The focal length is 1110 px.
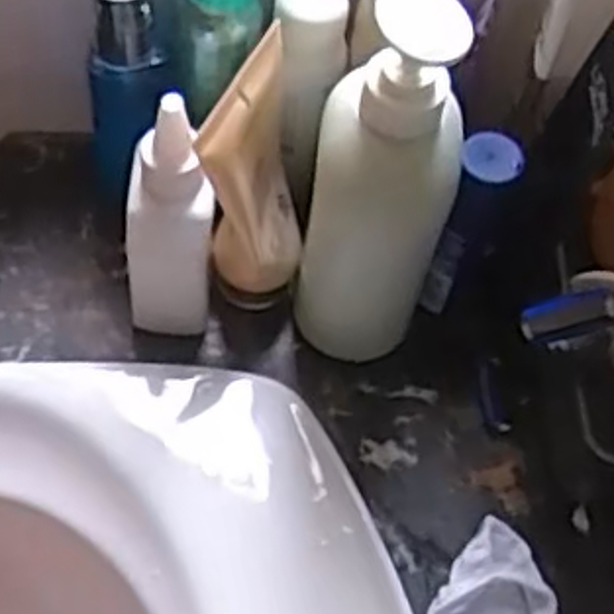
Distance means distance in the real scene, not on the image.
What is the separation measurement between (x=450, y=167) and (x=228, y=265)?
0.473 ft

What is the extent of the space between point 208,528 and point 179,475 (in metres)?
0.03

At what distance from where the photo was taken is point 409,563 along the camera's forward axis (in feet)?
1.77

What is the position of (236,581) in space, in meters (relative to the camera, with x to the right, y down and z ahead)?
(-0.034, 0.130, 0.529)

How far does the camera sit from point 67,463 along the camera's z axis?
542 millimetres

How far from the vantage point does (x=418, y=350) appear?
600 millimetres

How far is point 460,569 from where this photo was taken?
0.53m

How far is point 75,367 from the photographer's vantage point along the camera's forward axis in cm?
55.4

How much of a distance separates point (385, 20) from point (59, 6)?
0.21 meters

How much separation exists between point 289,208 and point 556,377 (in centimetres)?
16.5

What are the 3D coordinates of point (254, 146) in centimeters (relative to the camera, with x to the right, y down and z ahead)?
(-2.4, -7.3, 50.0)

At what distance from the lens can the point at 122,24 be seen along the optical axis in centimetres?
52.6

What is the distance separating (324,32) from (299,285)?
13.2 centimetres

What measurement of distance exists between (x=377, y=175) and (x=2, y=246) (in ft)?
0.77

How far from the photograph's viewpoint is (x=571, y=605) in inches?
21.11

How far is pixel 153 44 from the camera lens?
21.01 inches

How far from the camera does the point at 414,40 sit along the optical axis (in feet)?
1.41

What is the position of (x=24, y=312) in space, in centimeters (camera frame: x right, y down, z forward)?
(-15.2, 0.3, 59.1)
